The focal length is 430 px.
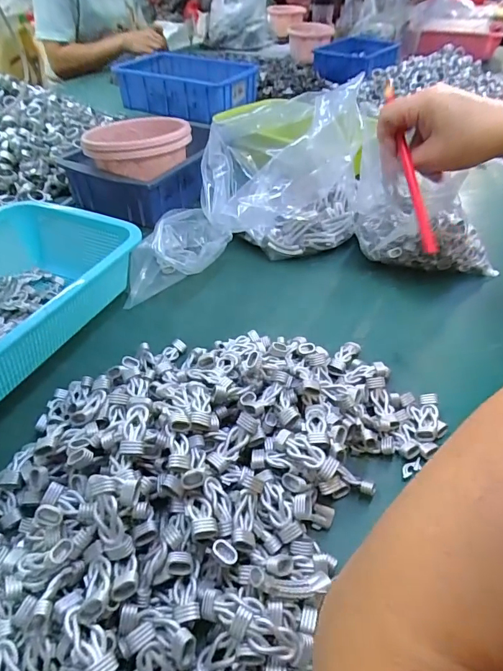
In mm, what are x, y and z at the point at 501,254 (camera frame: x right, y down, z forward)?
(360, -117, 617)

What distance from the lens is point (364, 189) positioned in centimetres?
59.1

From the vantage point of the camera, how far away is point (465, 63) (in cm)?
93.2

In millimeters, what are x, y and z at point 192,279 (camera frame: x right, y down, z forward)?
(-69, -66, 506)

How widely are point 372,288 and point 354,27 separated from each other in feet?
3.337

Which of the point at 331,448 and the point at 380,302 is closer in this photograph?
the point at 331,448

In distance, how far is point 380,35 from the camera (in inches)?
44.80

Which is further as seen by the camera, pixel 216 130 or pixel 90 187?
pixel 90 187

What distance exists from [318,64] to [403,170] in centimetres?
83.4

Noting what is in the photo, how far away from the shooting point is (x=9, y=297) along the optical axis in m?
0.468

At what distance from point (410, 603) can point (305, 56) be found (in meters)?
1.451

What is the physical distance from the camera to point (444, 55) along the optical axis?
92.3 centimetres

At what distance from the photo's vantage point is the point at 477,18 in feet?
3.673

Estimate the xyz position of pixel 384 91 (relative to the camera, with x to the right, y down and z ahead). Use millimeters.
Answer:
(290, -533, 936)

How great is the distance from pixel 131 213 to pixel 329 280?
1.005 feet

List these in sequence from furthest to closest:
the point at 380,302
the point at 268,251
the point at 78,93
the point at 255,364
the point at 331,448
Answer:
the point at 78,93 > the point at 268,251 > the point at 380,302 > the point at 255,364 > the point at 331,448

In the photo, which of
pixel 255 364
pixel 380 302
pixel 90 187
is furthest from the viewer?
pixel 90 187

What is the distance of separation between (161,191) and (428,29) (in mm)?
964

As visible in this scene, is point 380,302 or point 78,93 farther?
point 78,93

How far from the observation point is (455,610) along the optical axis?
0.254 feet

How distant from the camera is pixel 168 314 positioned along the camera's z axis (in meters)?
0.480

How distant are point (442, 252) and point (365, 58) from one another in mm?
804

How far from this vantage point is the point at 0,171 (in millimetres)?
666
